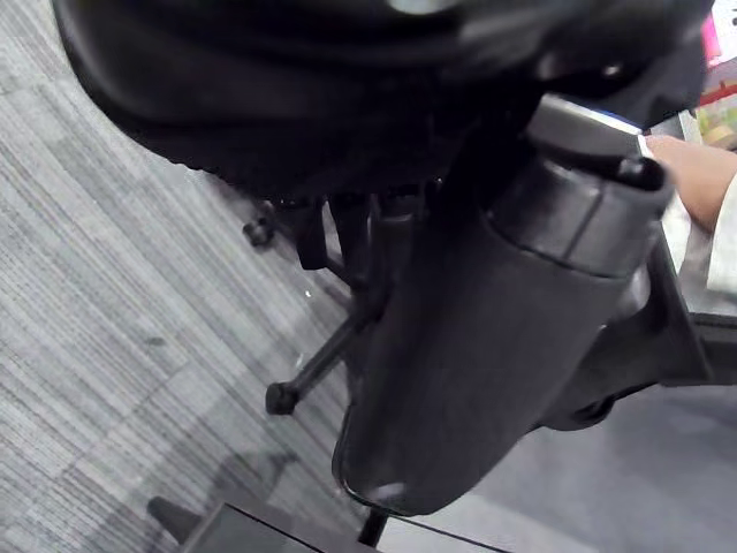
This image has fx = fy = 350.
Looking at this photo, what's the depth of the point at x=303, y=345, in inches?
32.2in

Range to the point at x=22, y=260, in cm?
48.8cm

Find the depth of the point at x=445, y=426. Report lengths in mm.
60mm

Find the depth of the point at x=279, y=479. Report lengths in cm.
72.6cm

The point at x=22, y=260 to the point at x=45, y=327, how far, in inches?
3.9in

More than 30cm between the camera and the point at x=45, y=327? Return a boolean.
true

